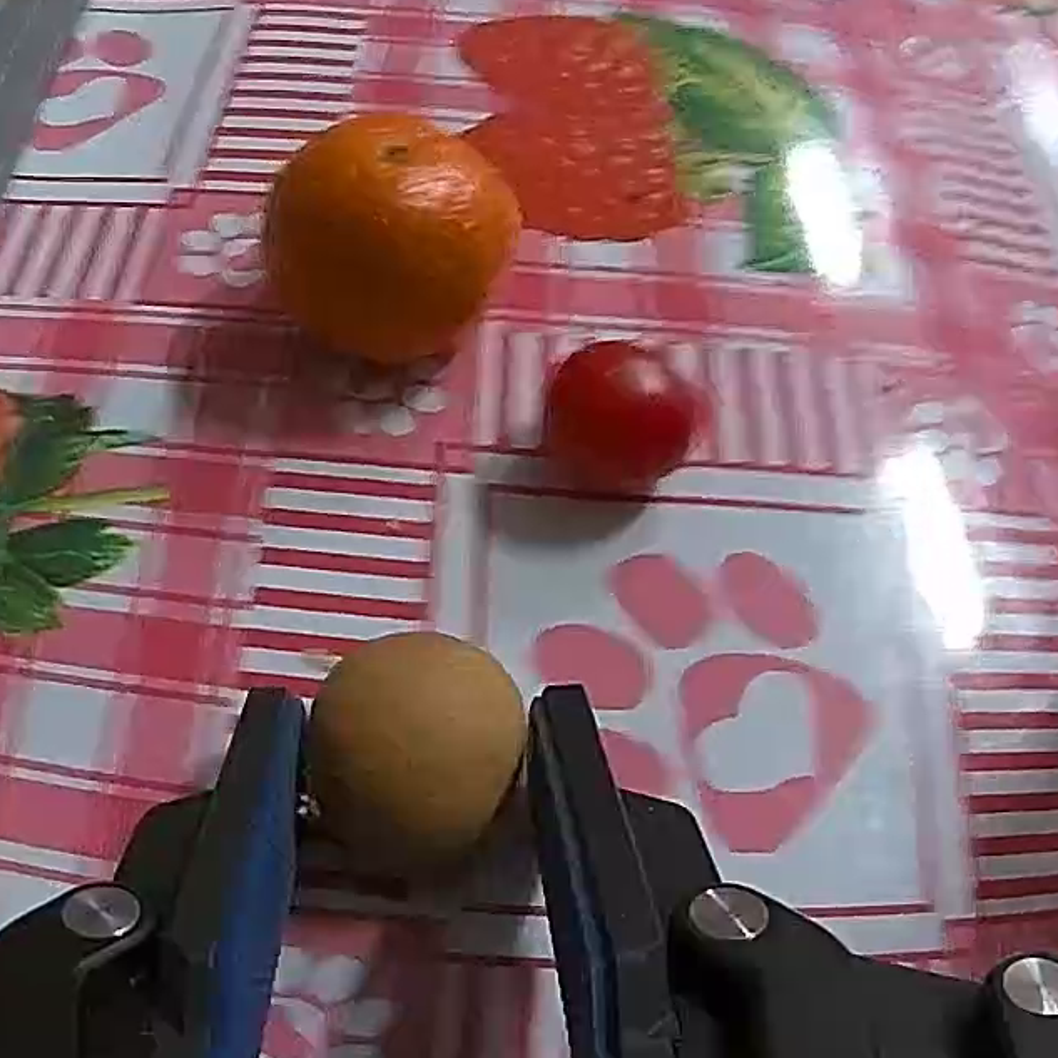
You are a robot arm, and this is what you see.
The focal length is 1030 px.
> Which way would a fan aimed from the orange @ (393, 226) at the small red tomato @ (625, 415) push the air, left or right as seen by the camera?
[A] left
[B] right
B
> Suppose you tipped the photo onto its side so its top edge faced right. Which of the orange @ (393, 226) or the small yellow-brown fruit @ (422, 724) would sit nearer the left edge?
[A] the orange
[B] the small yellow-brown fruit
B
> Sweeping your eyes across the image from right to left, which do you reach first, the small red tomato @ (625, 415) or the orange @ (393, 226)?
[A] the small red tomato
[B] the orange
A
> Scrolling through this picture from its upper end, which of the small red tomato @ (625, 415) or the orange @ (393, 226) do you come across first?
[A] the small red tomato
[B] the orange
B
